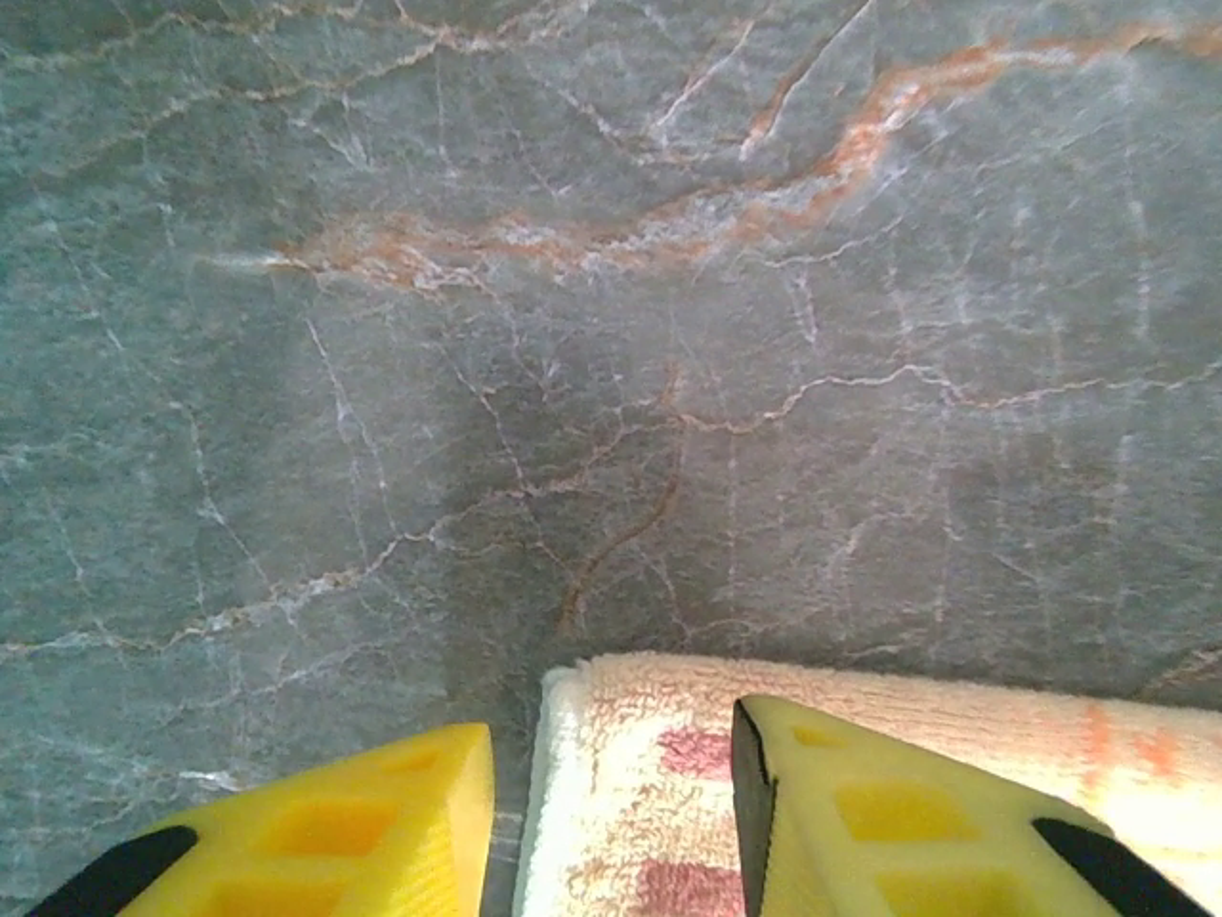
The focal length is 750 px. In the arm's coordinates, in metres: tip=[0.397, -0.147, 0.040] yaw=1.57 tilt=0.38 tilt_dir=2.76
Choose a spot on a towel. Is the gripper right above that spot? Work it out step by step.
Towel: pixel (631, 820)
Spot straight below the gripper: (591, 671)
Gap right in the image ≈ 0.005 m
Gap up in the image ≈ -0.025 m
Image right, in the arm's axes = (cos(yaw), sin(yaw)) = (cos(1.57), sin(1.57)) = (0.001, 1.000)
Image up, in the arm's axes = (-sin(yaw), cos(yaw)) = (-1.000, 0.001)
Move = gap right × image right + gap up × image up = 0.005 × (0.001, 1.000) + (-0.025) × (-1.000, 0.001) = (0.025, 0.005) m
Goal = tip + move = (0.397, -0.147) + (0.025, 0.005) = (0.422, -0.142) m
Length of the move = √(0.025² + 0.005²) = 0.025 m
Lined up (within 0.02 m)? 0.025 ≥ 0.02, so no
